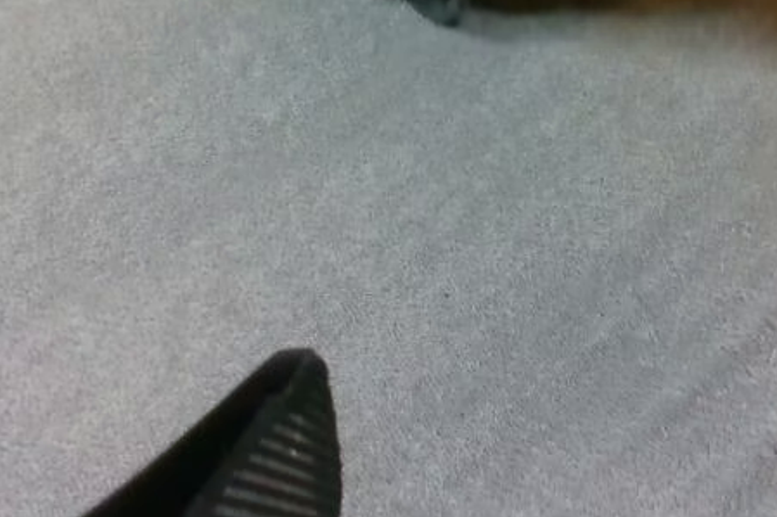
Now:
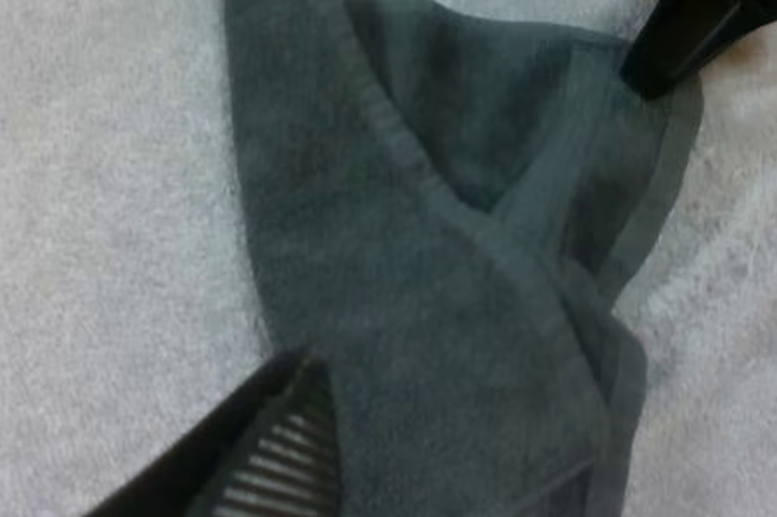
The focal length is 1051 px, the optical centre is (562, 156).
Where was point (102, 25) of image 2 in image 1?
[236, 165]
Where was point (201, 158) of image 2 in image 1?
[328, 288]
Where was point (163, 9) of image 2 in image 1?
[290, 148]
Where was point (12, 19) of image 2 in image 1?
[155, 165]
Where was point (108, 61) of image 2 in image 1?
[241, 200]
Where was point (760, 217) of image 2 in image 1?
out of view
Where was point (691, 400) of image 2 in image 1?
out of view
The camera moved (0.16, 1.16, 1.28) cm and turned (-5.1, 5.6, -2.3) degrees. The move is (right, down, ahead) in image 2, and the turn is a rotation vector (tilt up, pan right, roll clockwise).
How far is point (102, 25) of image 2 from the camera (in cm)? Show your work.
Same point in image 1: (236, 165)
Lens distortion: small
Corrected for the turn = (236, 165) rotated by (5.1, -5.6, 2.3) degrees = (120, 54)
Shift in y = 54 - 25 = 29 px
Pixels from centre = 54 - 156 = -102 px
Depth = (focal length * move down - pixels from centre * move ahead) / shift = (1051 * 1.16 - (-102) * 1.28) / 29 = (1219.16 - (-130.56)) / 29 = 1349.72 / 29 = 46.5 cm
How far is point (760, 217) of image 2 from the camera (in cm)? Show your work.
Same point in image 1: out of view, so can't triangulate
Depth by eye ~ 49.3 cm
